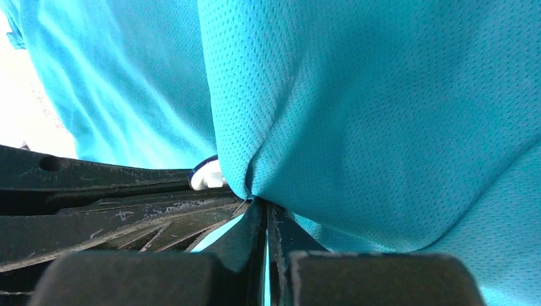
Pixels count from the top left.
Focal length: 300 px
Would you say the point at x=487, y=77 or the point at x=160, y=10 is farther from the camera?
the point at x=160, y=10
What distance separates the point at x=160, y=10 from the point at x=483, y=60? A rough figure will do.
14cm
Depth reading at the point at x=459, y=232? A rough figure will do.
11cm
